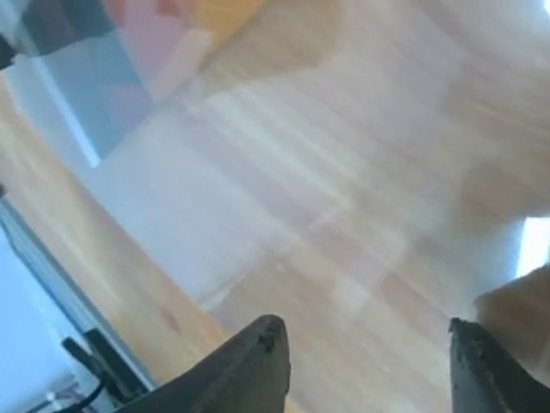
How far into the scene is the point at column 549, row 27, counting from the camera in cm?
9.5 centimetres
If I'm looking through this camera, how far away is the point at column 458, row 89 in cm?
11.6 centimetres
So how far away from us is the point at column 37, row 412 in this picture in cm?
88.1 centimetres
